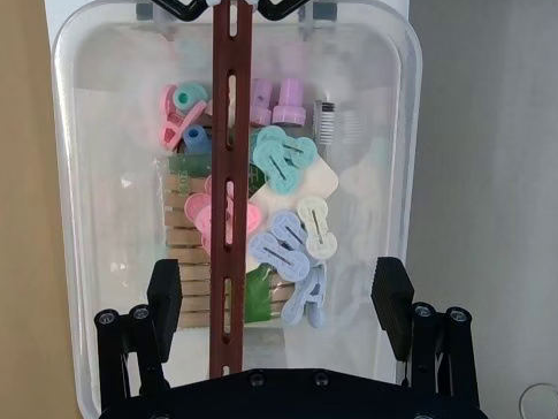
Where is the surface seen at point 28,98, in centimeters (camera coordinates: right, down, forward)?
(-24.1, -10.7, 42.0)

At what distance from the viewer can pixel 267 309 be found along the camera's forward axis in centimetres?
39.6

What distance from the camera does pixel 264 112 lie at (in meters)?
0.371

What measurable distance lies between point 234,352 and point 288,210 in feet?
0.505

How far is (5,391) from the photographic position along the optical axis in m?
0.476

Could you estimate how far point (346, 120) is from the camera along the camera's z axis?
15.54 inches

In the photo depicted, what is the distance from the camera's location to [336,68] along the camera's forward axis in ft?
1.267

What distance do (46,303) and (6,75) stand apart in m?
0.233

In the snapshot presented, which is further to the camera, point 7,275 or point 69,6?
point 7,275

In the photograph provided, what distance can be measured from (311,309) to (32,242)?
291 millimetres

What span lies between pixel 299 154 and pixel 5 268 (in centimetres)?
33.0

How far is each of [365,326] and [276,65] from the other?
245 mm

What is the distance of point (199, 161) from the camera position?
1.223ft

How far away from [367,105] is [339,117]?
0.025 metres

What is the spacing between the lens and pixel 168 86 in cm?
37.1

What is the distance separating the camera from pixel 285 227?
1.233ft

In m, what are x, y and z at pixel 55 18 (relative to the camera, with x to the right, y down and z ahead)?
(-0.189, -0.161, 0.372)

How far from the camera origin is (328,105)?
386mm

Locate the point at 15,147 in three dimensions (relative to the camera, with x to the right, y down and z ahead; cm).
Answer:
(-26.0, -6.1, 42.8)
